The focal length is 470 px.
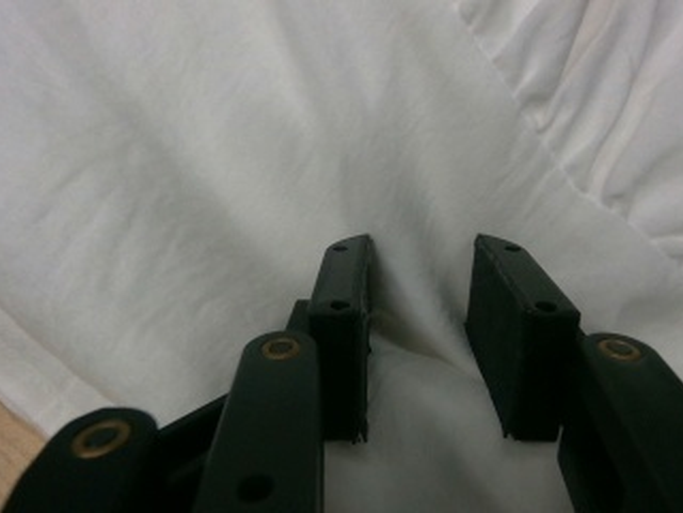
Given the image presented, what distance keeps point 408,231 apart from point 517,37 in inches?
2.86

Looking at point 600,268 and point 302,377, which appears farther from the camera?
point 600,268

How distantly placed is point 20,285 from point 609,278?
15.8cm

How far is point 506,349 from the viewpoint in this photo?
0.082 metres

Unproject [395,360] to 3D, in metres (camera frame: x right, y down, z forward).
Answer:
(0.015, 0.029, 0.128)

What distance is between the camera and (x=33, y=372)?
0.407 feet

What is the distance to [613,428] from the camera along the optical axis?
2.27 inches

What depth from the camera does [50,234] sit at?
0.131 m

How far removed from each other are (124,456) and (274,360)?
2.3cm

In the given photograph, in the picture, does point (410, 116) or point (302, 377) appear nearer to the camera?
point (302, 377)

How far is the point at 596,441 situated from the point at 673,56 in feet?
0.448

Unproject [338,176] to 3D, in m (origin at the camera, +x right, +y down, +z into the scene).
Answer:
(-0.001, -0.023, 0.136)

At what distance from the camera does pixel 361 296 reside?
0.276 ft

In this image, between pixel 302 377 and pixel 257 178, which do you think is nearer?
pixel 302 377

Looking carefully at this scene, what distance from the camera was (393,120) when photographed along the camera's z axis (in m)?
0.137

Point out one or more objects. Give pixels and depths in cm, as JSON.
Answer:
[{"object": "cloth", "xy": [188, 161], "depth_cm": 14.2}]

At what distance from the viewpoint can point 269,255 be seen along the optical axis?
13.4 cm

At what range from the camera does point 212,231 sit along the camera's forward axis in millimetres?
135
